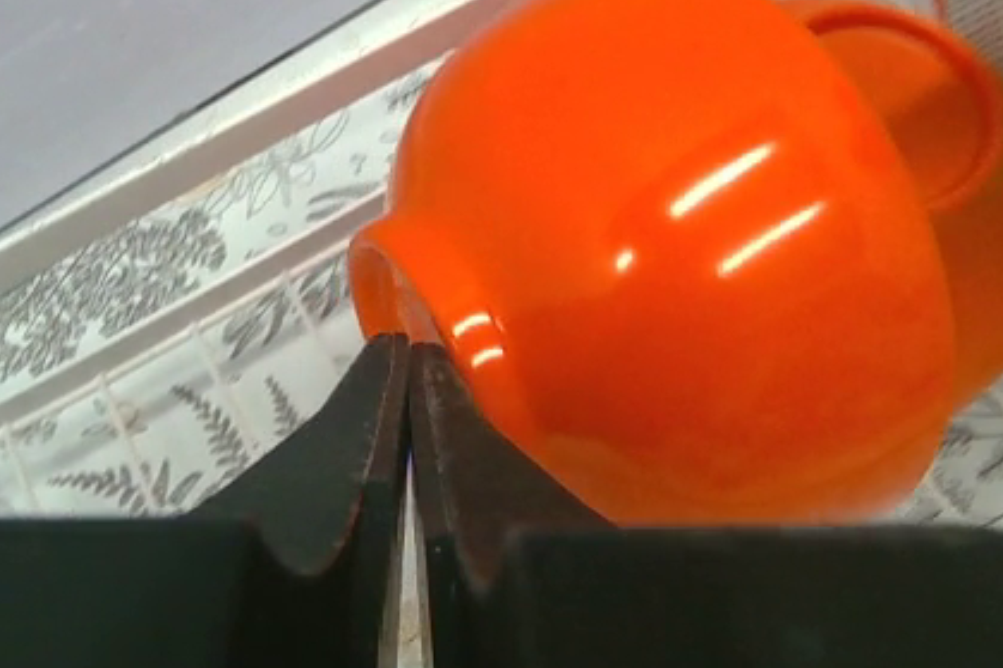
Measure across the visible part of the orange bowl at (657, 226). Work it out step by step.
True span ≈ 9.3 cm
Edge pixels: (443, 70), (934, 445)
Span in the image = √((934 - 443)² + (445 - 70)²) = 618 px
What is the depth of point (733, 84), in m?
0.125
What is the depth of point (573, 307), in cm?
12.8
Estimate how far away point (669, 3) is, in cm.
13.5
